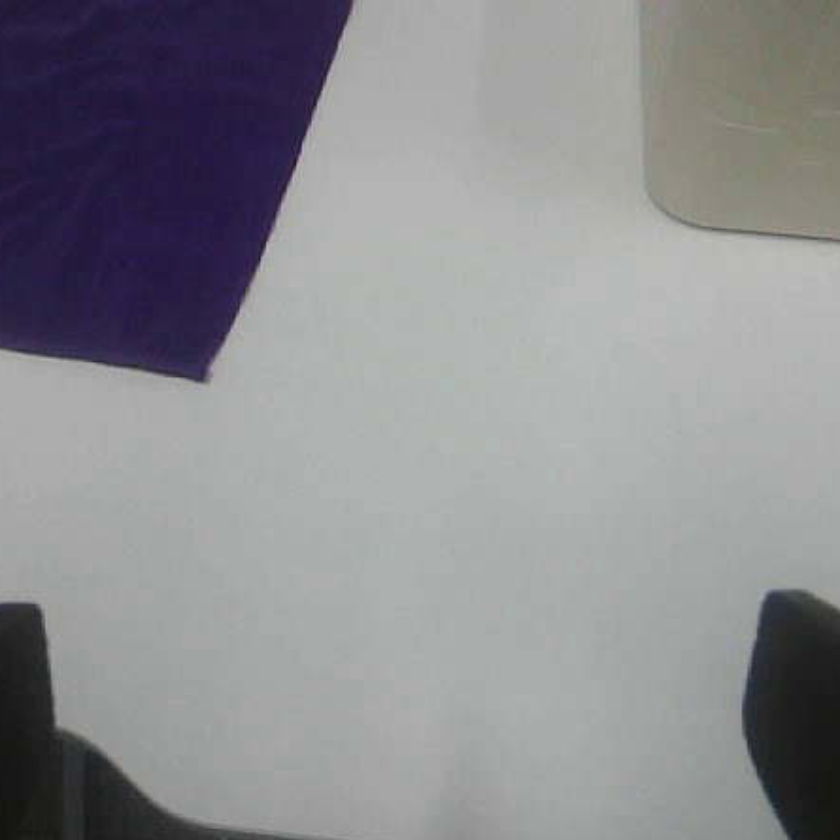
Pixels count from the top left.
Q: How far must I translate sideways so my jaws align with the towel at x=53, y=172? Answer in a sentence.
A: I'd say 0.164 metres left.
Q: As seen by the hand camera, should the hand move up or down to line up on the towel at x=53, y=172? Answer in a sentence.
A: That's a move up.
Q: What's the remaining forward stroke to the towel at x=53, y=172? Tell me briefly.
A: Roughly 0.395 metres ahead of the tips.
